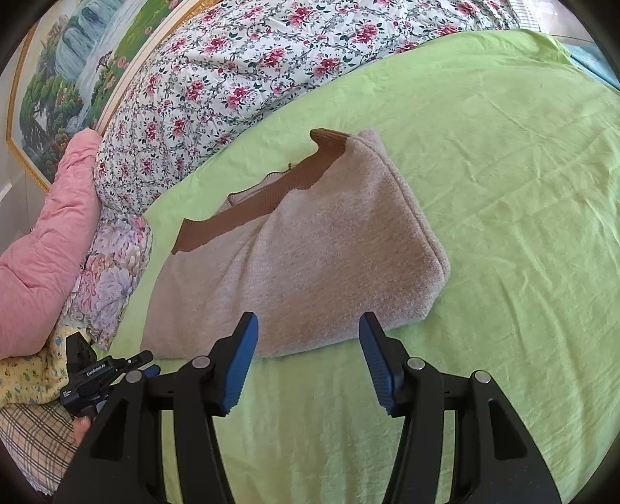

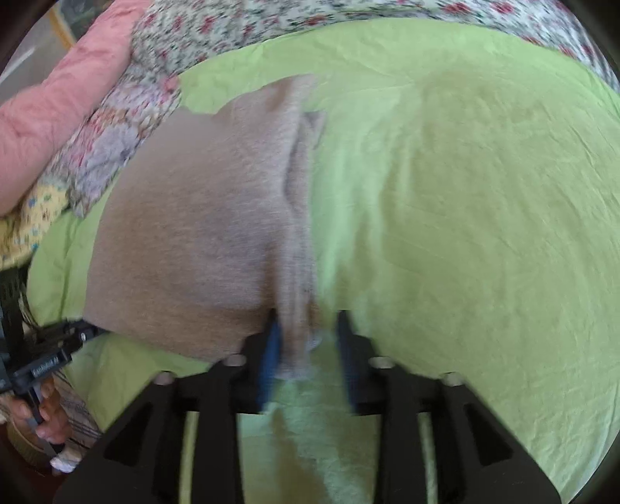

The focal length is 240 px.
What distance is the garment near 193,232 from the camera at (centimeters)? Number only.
12.4
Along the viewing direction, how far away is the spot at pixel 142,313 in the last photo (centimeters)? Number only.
12.3
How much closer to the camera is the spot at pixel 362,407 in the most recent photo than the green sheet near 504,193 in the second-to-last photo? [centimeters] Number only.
7.2
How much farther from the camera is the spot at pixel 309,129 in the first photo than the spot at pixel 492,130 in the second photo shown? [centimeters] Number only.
24.9
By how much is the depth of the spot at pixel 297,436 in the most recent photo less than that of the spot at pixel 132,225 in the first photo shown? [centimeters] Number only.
55.4
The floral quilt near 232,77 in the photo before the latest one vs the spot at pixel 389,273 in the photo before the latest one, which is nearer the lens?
spot at pixel 389,273 in the photo before the latest one
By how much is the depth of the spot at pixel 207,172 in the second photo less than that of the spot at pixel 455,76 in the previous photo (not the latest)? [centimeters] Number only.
11.5
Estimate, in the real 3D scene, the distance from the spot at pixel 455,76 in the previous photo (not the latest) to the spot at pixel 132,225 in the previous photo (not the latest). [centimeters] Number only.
94.8
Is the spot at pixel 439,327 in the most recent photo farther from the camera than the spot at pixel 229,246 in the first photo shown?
No.
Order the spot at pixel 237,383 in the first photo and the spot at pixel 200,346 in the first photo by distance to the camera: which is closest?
spot at pixel 237,383 in the first photo
